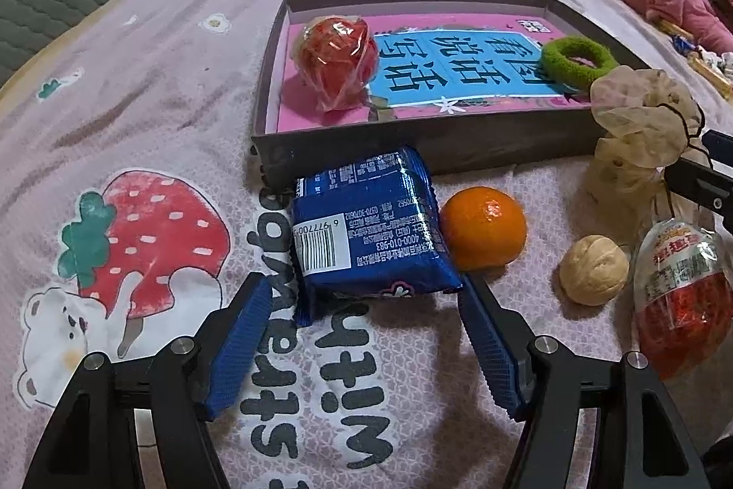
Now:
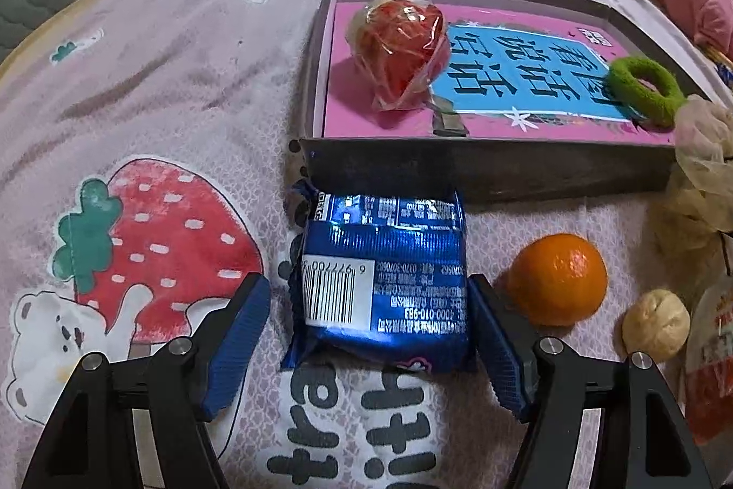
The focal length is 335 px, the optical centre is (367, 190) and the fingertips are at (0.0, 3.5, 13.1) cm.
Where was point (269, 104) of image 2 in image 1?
[233, 119]
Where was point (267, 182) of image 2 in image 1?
[232, 178]
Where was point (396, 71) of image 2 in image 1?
[331, 78]
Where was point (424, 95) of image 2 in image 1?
[362, 96]
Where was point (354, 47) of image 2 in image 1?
[297, 62]
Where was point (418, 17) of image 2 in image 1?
[346, 31]
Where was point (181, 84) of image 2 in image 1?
[157, 110]
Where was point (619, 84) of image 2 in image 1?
[549, 64]
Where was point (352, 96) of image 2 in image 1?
[301, 104]
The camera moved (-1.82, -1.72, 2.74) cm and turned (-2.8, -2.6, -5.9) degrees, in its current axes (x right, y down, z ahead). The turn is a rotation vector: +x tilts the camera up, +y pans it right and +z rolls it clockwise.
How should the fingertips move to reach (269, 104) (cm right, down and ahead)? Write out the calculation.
Match in image 1: (233, 119)
Lens distortion: too large to triangulate
Depth by eye ≈ 18.1 cm
Right of the camera ≈ -5.6 cm
Down from the camera ≈ -5.0 cm
From the fingertips = (right, down, depth) - fingertips = (-5.6, -5.0, 18.1) - (0.0, 3.5, 13.1) = (-5.6, -8.5, 5.0) cm
Would closing now pinch that exact spot? no
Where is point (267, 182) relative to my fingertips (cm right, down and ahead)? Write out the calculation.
Match in image 1: (232, 178)
Lens distortion: small
Without the rotation = (232, 178) rotated by (2.8, 2.6, 5.9) degrees = (252, 149)
Disparity in y = 149 - 182 = -33 px
Pixels from centre = 149 - 190 = -41 px
Depth = (focal length * move down - pixels from centre * move ahead) / disparity = (335 * (-1.72) - (-41) * 2.74) / (-33) = (-576.2 - (-112.34)) / (-33) = -463.86 / (-33) = 14.1 cm
Right of the camera ≈ -4.4 cm
Down from the camera ≈ -0.3 cm
From the fingertips = (right, down, depth) - fingertips = (-4.4, -0.3, 14.1) - (0.0, 3.5, 13.1) = (-4.4, -3.8, 1.0) cm
Would closing now pinch that exact spot? no
